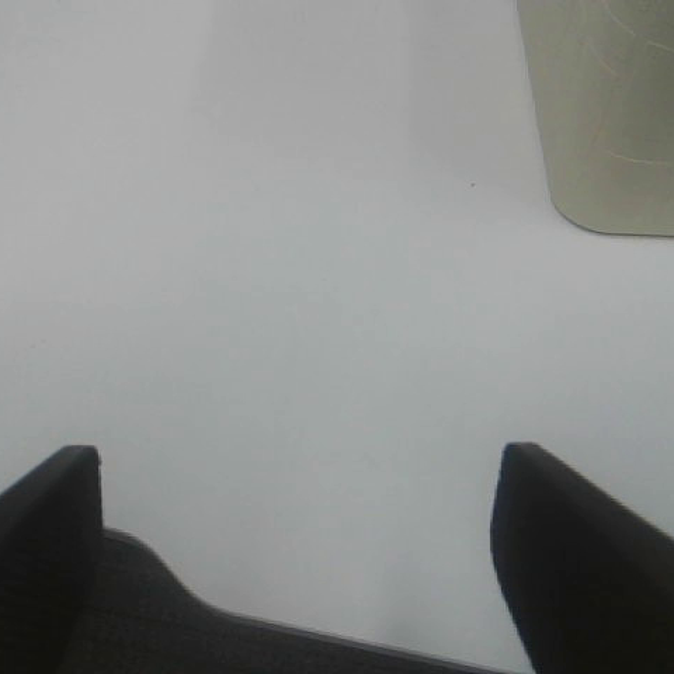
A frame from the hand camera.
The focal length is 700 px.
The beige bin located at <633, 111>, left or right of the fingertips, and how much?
16.9 cm right.
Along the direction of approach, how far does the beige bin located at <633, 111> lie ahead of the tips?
25.1 cm.
